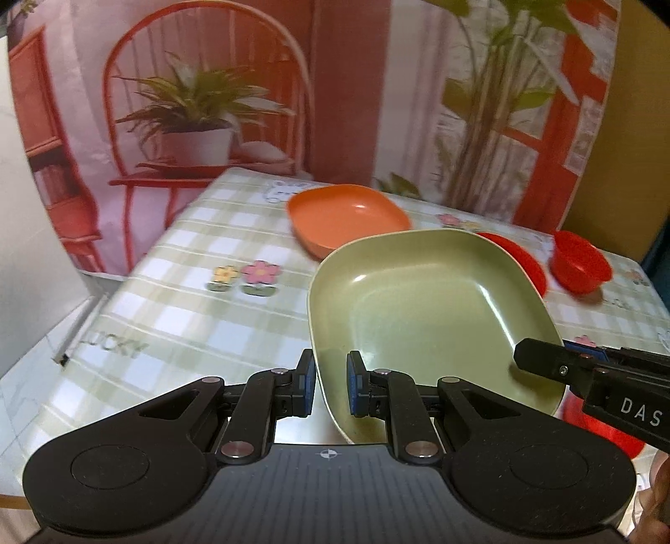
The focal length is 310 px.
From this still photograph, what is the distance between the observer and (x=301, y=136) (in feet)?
1.647

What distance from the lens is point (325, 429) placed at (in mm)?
226

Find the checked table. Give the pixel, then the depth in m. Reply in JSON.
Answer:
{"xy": [201, 309], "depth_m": 0.300}

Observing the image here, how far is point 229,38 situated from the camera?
354 mm

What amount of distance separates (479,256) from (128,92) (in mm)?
614

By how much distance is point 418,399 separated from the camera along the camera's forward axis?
8.5cm

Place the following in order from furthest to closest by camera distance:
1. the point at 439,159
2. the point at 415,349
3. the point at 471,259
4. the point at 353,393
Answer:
the point at 439,159 > the point at 471,259 > the point at 415,349 > the point at 353,393

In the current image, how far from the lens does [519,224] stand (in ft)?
1.724

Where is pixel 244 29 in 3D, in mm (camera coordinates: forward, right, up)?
(343, -129, 382)

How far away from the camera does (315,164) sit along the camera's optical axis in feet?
1.789

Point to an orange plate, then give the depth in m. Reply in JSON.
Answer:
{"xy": [347, 218], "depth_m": 0.424}

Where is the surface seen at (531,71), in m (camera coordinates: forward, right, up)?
(0.326, 0.311, 0.328)

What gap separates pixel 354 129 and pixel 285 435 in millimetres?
460

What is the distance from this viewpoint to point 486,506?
4.0 centimetres

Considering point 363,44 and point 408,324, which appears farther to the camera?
point 363,44

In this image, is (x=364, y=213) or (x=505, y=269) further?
(x=364, y=213)

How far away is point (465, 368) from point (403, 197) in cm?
39.6

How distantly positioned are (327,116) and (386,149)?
11.4 centimetres

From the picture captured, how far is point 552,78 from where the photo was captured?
32.1 centimetres
